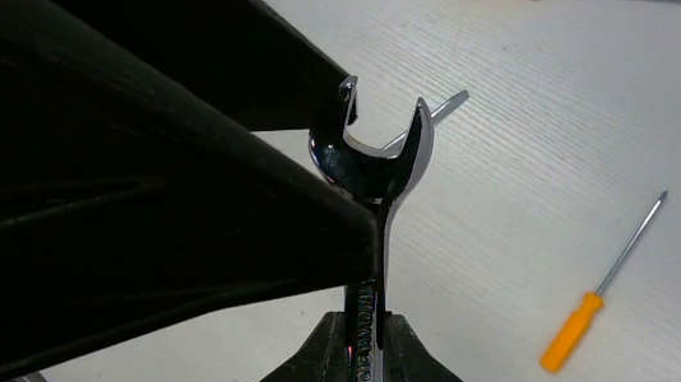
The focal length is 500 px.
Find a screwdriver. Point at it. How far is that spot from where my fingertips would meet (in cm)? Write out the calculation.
Where the fingertips would meet: pixel (364, 324), depth ≈ 14.9 cm
Screwdriver: pixel (560, 350), depth ≈ 28.2 cm
Ahead = object depth − fingertip depth = 28.2 − 14.9 = 13.3 cm
Right of the fingertips ≈ 11.0 cm
Down from the fingertips ≈ 3.4 cm
Straight-line distance = √(ahead² + right² + down²) = √(13.3² + 11.0² + 3.4²) = 17.6 cm
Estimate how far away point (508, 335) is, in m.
0.299
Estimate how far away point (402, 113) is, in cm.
33.2
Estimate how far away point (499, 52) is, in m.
0.312
